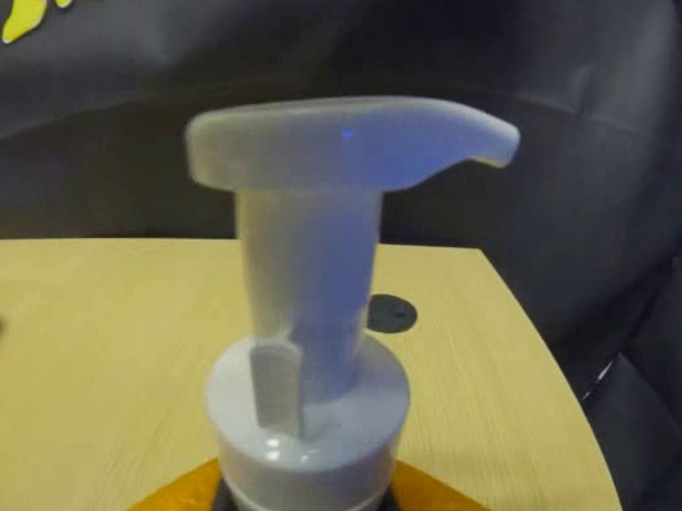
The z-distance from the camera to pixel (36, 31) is 41.5cm.
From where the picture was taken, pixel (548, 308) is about 63.0cm away.
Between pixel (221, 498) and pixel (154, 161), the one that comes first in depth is pixel (221, 498).
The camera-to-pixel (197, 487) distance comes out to 10.6cm.
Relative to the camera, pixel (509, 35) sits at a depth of 44.5cm.
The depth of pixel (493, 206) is 55.6cm.
